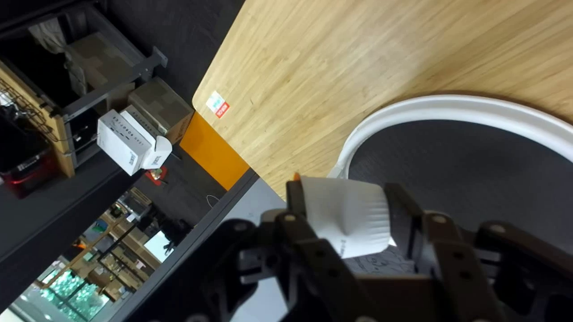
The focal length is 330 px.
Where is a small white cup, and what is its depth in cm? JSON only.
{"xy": [344, 215], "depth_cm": 16.0}
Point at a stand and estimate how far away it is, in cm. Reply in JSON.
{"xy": [447, 107], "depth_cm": 31.5}
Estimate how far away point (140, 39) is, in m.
2.014
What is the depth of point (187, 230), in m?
3.928
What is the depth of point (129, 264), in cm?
428.8
